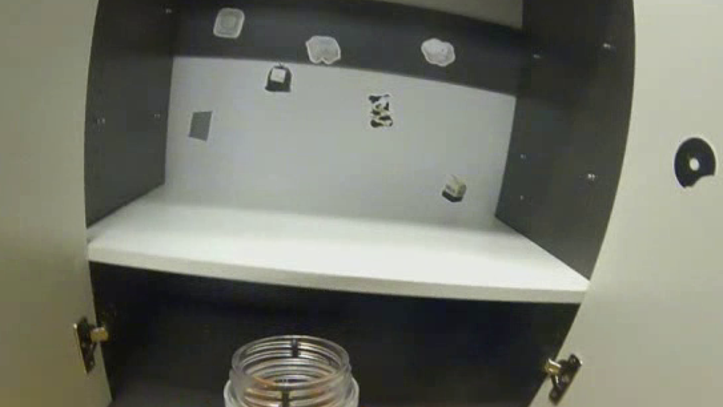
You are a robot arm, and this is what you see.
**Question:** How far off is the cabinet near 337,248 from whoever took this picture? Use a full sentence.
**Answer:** By my estimate, the cabinet near 337,248 is 387 mm from the camera.

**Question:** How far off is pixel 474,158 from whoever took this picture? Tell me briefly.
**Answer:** By my estimate, pixel 474,158 is 609 mm from the camera.

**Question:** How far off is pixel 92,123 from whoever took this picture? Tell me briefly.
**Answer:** By my estimate, pixel 92,123 is 313 mm from the camera.

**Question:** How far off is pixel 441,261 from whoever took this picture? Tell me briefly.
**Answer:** By my estimate, pixel 441,261 is 386 mm from the camera.

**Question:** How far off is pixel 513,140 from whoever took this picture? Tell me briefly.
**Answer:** By my estimate, pixel 513,140 is 590 mm from the camera.

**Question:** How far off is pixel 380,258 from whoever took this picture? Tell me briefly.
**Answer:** By my estimate, pixel 380,258 is 376 mm from the camera.

